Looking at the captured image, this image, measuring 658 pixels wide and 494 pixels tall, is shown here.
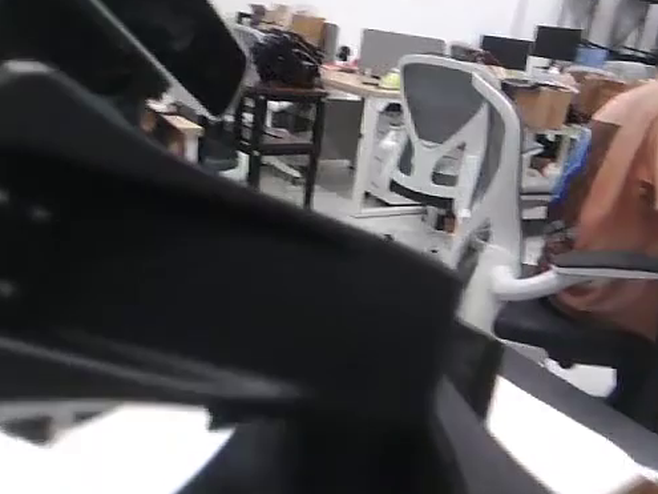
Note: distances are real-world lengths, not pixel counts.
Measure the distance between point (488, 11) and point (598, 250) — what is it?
3.95m

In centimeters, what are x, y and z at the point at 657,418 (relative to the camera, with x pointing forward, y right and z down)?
(141.1, 71.6, 37.3)

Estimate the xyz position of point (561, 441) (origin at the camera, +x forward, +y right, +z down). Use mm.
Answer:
(582, 208, 174)

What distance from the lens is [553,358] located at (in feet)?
5.20

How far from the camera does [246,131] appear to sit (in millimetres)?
2298

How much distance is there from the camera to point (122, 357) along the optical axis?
0.282 feet

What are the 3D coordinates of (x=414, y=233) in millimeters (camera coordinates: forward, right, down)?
(3462, 455, -71)

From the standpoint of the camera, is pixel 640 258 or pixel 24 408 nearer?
pixel 24 408

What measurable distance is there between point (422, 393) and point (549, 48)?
204.05 inches

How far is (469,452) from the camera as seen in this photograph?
8.6 centimetres

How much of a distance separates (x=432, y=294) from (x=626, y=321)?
1.55 metres

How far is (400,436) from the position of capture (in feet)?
0.33

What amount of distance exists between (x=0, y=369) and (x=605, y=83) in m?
3.85

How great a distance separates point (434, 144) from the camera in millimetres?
2709

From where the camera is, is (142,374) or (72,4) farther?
(72,4)

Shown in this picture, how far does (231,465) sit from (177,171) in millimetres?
39

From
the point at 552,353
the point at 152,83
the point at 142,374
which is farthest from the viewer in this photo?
the point at 552,353

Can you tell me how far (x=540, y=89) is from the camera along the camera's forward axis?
3.33 metres

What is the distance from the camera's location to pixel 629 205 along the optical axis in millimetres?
1430

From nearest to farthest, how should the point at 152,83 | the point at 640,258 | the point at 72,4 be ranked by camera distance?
the point at 72,4
the point at 152,83
the point at 640,258

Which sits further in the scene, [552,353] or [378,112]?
[378,112]

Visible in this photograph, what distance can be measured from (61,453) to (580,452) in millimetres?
425

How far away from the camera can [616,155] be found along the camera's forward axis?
4.787 feet
